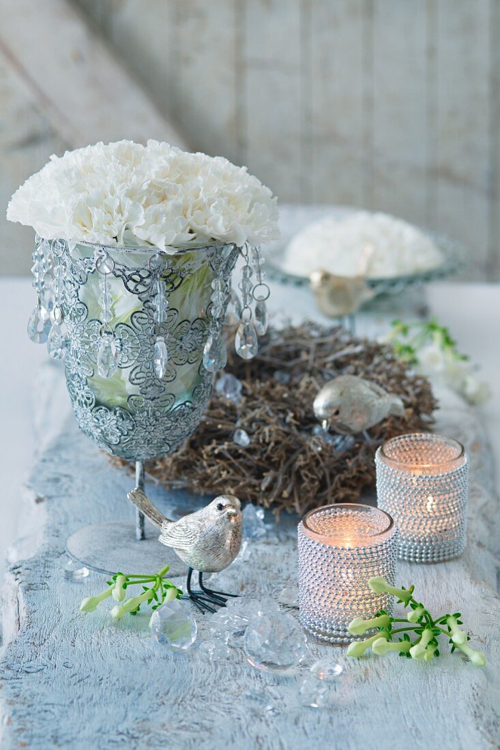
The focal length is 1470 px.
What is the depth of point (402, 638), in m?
1.026
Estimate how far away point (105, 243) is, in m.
1.018
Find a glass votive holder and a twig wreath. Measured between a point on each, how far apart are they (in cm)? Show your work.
Glass votive holder: pixel (343, 567), depth ≈ 101.1 cm
Twig wreath: pixel (293, 425), depth ≈ 123.0 cm
Difference across the image ≈ 9.4 cm
Depth difference = 123.0 − 101.1 = 21.9 cm
Distance = √(difference across the image² + depth difference²) = √(9.4² + 21.9²) = 23.8 cm
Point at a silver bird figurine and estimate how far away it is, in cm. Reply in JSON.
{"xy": [200, 541], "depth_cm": 103.9}
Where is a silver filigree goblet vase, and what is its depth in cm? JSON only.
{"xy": [139, 357], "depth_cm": 108.4}
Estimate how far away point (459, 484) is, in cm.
113.1
